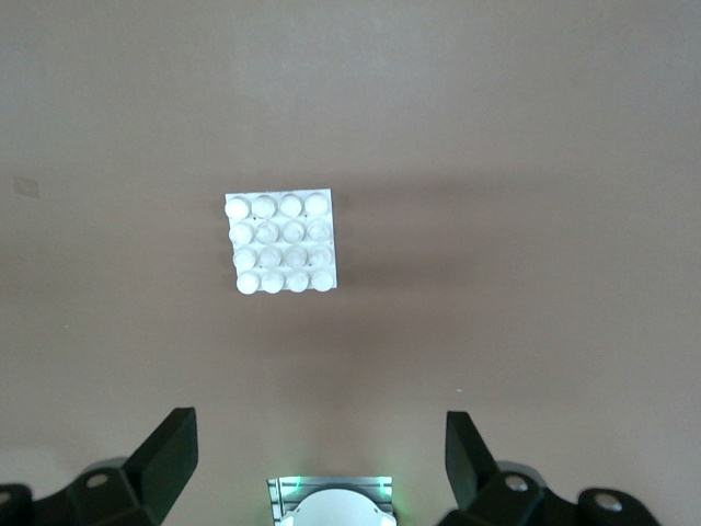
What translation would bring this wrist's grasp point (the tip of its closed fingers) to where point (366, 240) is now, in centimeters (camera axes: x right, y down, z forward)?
(2.7, -9.0, 37.1)

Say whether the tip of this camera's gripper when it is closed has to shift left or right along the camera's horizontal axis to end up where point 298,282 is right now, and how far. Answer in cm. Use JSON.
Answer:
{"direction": "left", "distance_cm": 5.7}

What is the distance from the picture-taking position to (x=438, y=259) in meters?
0.538

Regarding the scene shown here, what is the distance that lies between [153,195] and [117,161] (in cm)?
5.6

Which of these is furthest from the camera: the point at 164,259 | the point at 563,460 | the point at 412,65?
the point at 563,460

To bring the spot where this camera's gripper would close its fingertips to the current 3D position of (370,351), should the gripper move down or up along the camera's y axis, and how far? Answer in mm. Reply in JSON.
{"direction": "down", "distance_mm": 60}

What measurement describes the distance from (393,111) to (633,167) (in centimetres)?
28.8

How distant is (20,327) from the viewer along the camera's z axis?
1.938 ft

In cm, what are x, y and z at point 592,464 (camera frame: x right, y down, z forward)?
(36.5, 30.5, 64.2)

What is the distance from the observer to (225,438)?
0.648 m

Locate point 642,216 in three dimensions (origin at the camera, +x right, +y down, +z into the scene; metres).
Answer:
(0.351, -0.059, 0.510)

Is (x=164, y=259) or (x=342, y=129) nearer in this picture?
(x=342, y=129)

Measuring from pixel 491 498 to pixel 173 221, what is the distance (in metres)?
0.515

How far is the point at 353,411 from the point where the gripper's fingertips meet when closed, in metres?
0.485

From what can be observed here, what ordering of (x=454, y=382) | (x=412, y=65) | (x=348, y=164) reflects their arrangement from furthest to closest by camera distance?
(x=454, y=382) → (x=348, y=164) → (x=412, y=65)

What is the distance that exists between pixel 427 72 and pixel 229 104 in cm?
22.6

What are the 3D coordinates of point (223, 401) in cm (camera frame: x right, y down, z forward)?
(-19.1, 20.3, 62.5)

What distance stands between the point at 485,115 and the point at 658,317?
35.6 cm

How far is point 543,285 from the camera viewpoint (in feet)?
1.788

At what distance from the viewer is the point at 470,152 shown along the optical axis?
1.613ft

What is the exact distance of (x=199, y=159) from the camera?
1.659 feet

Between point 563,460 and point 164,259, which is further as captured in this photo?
point 563,460

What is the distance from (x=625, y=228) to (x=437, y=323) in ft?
0.851

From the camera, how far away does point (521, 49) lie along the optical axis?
17.84 inches

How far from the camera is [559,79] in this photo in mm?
462

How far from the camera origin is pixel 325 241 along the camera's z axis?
51.5 centimetres
